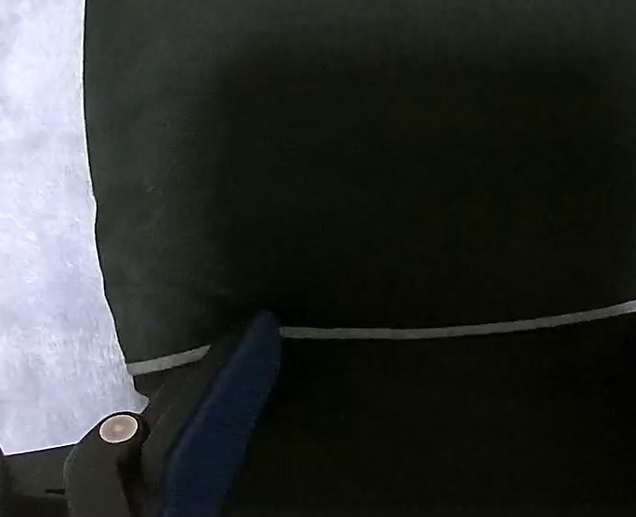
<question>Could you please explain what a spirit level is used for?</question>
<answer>A spirit level is used to check whether a surface is perfectly horizontal or vertical.</answer>
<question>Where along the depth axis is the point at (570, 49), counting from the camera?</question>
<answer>0.104 metres</answer>
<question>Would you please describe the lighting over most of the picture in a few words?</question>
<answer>Dim, with deep shadows</answer>
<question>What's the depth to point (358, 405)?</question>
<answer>0.117 metres</answer>
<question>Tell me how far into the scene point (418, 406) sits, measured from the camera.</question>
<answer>0.114 metres</answer>
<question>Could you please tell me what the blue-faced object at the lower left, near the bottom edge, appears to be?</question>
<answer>A gripper finger</answer>
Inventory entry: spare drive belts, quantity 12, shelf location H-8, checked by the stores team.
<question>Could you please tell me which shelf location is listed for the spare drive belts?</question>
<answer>The spare drive belts are listed at shelf location H-8.</answer>
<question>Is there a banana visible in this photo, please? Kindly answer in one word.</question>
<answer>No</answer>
